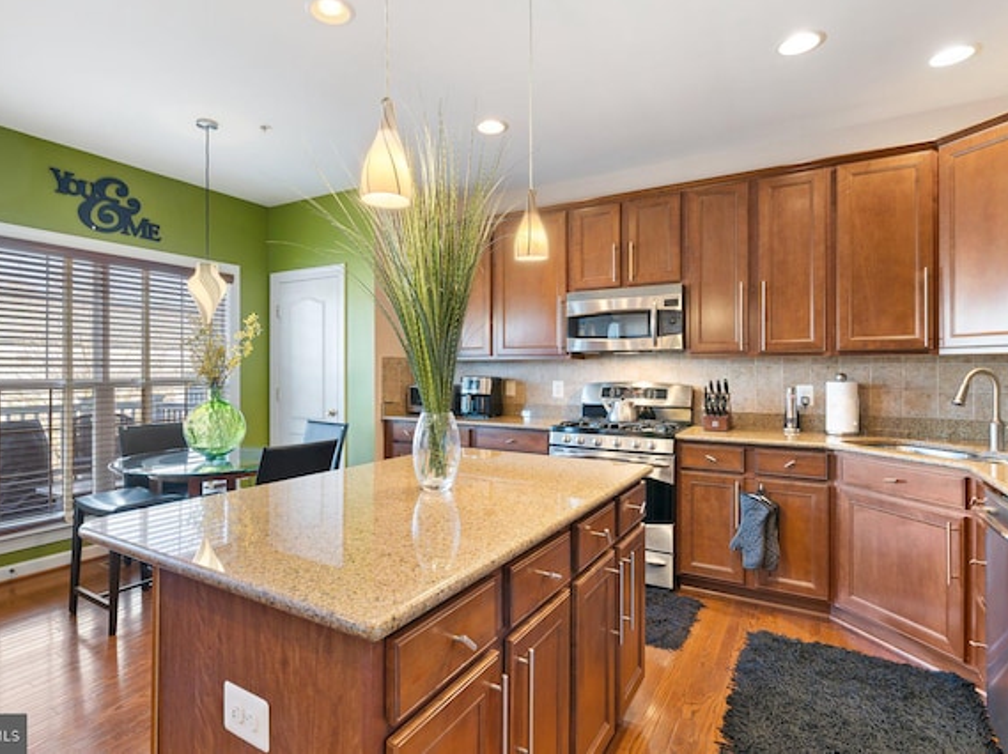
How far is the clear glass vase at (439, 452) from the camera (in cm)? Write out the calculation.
Endpoints: (437, 413), (435, 490)
Actual size ≈ 22.7 cm
Size in pixels = √((437 - 435)² + (490 - 413)²) = 77 px
Focal length ≈ 560 px
Depth = focal length × actual size / size in pixels = 560 × 22.7 / 77 = 165.1 cm
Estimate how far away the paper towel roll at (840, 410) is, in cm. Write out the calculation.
Endpoints: (841, 376), (840, 435)
Actual size ≈ 32.8 cm
Size in pixels = √((841 - 840)² + (435 - 376)²) = 59 px
Depth = focal length × actual size / size in pixels = 560 × 32.8 / 59 = 311.3 cm
